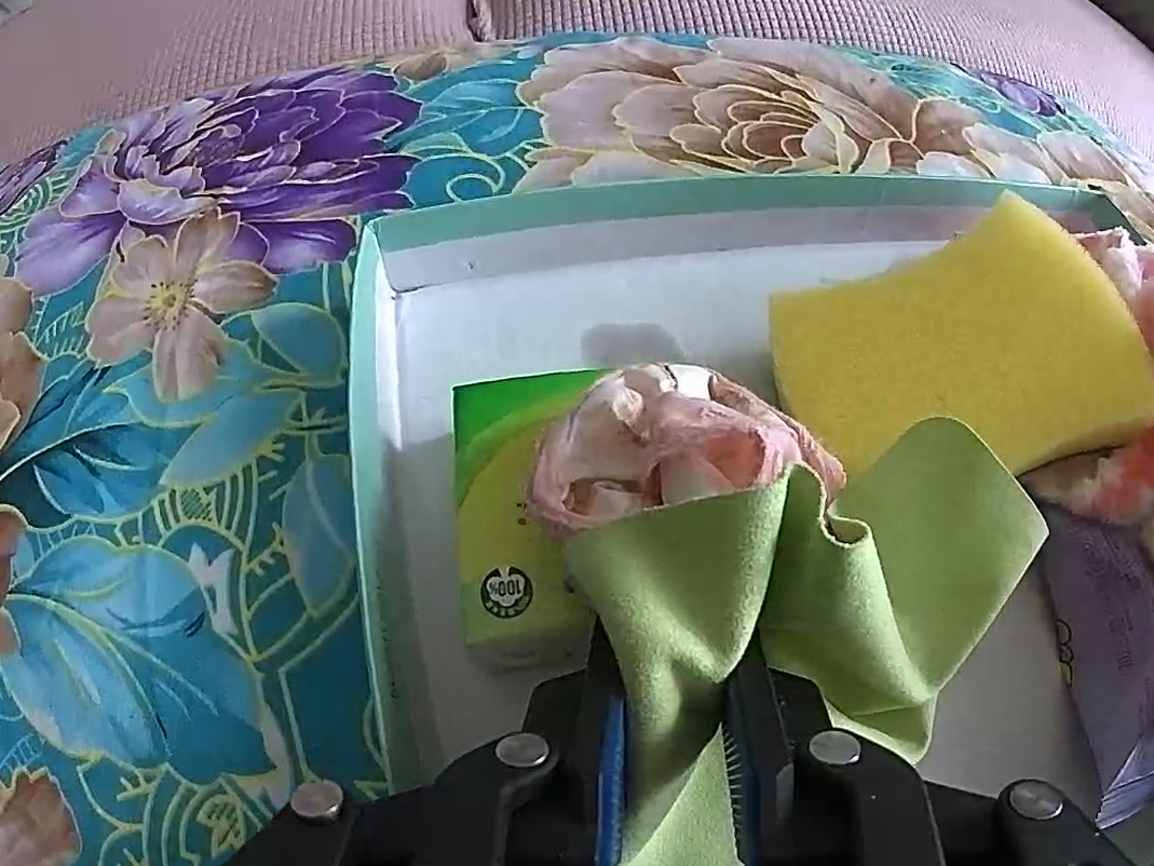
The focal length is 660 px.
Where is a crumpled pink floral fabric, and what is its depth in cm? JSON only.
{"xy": [657, 445], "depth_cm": 11.1}
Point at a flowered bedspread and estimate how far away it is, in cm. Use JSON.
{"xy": [127, 468], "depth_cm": 14.8}
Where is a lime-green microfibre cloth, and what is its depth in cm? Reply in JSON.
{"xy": [702, 608], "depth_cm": 9.4}
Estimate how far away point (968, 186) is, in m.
0.209
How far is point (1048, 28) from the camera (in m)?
0.423
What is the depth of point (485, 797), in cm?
6.8
